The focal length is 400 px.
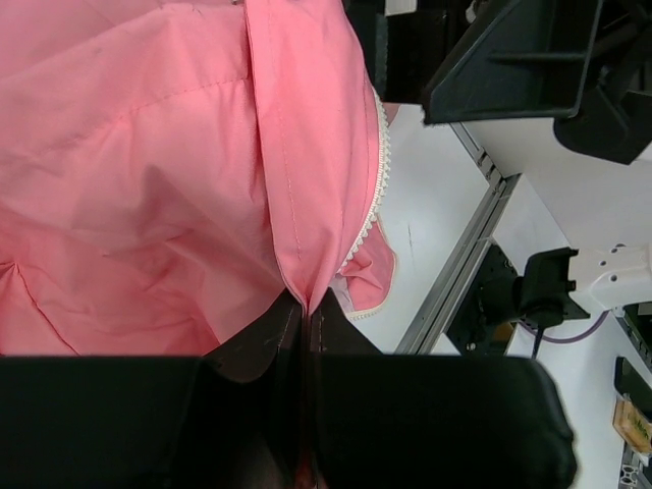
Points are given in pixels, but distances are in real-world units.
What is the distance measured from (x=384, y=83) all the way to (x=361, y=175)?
0.148 meters

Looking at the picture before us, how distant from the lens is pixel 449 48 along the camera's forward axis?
219 mm

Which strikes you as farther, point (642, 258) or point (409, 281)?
point (409, 281)

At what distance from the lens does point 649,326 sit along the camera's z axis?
0.935 meters

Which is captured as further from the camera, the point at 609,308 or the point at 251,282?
the point at 609,308

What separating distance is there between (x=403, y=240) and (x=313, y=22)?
1.380 ft

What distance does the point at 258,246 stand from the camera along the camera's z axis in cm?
15.2

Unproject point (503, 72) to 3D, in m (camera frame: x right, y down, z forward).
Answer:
(0.071, -0.070, 0.158)

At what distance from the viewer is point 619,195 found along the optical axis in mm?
666

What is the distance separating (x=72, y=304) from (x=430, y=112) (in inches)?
8.56

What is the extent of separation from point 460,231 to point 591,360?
15.68 inches

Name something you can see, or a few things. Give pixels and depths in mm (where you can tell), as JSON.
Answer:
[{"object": "white zipper teeth", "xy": [382, 153], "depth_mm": 137}, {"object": "fabric", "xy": [154, 183]}]

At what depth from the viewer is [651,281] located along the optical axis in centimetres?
40.3

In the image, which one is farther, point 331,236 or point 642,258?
point 642,258

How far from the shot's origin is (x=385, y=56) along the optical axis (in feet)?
0.815

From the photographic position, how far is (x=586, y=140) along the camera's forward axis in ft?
0.889

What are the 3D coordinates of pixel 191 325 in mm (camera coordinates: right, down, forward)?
(-76, 44, 226)

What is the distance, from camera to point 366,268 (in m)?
0.343
